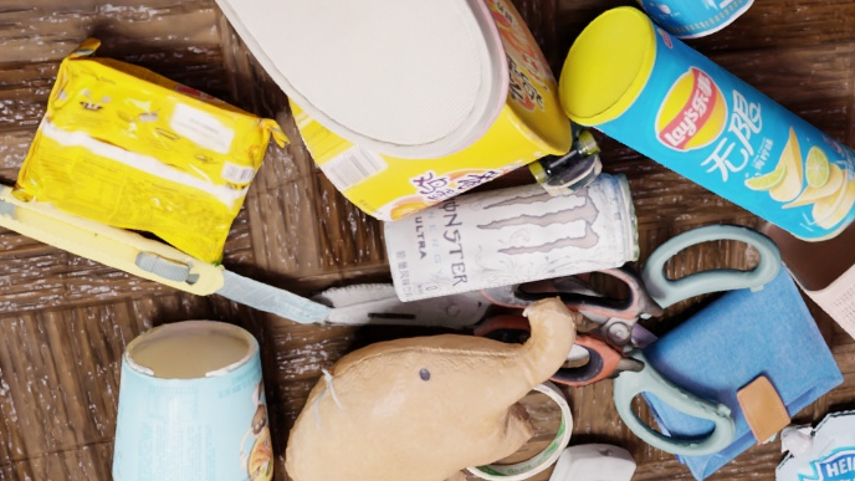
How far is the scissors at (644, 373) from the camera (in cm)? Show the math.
Edges: (701, 226), (701, 455)
Actual size across the view ~ 15.0 cm
Apparent size = 455 - 226 = 229 px
Focal length ~ 1140 px
Depth = focal length * actual size / apparent size = 1140 * 15.0 / 229 = 74.7 cm
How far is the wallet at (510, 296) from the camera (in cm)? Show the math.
Edges: (569, 157), (482, 326)
Actual size across the view ~ 12.3 cm
Apparent size = sqrt((569 - 482)**2 + (326 - 157)**2) = 190 px
Depth = focal length * actual size / apparent size = 1140 * 12.3 / 190 = 73.8 cm
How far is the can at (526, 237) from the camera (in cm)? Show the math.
Edges: (386, 256), (635, 216)
Actual size across the view ~ 15.1 cm
Apparent size = sqrt((635 - 386)**2 + (256 - 216)**2) = 252 px
Depth = focal length * actual size / apparent size = 1140 * 15.1 / 252 = 68.3 cm
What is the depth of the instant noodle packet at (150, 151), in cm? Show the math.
Edges: (44, 110), (243, 200)
Actual size across the view ~ 12.5 cm
Apparent size = sqrt((243 - 44)**2 + (200 - 110)**2) = 218 px
Depth = focal length * actual size / apparent size = 1140 * 12.5 / 218 = 65.4 cm
